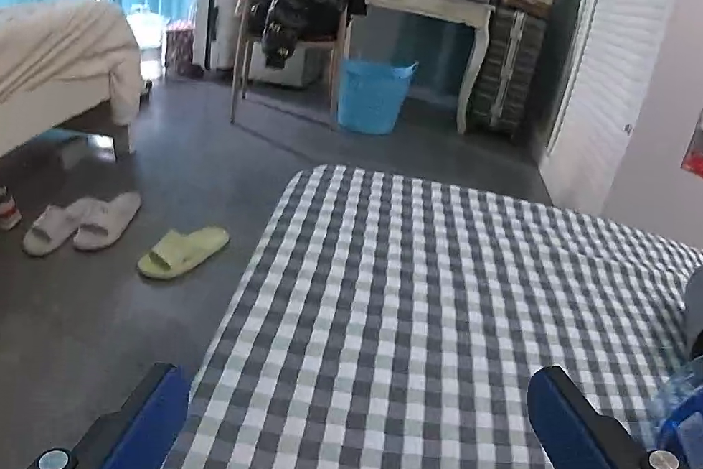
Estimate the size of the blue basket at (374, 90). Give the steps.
Real span ~ 29.7 cm
Edge pixels: (339, 93), (403, 99)
Span in the image = sqrt((403 - 339)**2 + (99 - 93)**2) = 64 px
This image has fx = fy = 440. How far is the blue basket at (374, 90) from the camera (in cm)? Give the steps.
Depth = focal length * real span / span in the image = 440 * 29.7 / 64 = 204.2 cm
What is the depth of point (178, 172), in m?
1.468
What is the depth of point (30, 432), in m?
0.596
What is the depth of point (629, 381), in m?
0.248
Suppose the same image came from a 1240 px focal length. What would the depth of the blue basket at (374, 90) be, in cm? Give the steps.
Depth = focal length * real span / span in the image = 1240 * 29.7 / 64 = 575.4 cm
